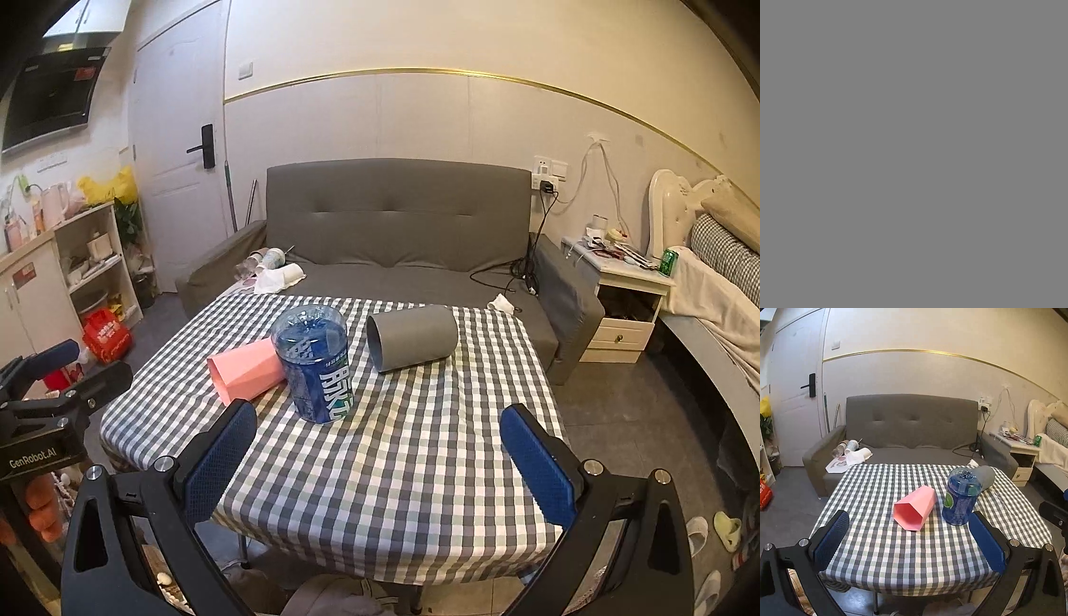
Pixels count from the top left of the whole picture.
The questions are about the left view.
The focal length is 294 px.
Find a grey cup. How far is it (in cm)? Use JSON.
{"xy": [411, 344], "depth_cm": 33.2}
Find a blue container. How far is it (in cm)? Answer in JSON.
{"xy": [316, 362], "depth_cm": 24.5}
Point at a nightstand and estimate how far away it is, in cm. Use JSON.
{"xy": [622, 294], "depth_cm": 99.7}
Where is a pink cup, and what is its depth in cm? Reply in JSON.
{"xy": [247, 371], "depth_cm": 28.5}
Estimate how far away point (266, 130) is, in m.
1.12
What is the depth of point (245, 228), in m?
1.21
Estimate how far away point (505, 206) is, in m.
1.04
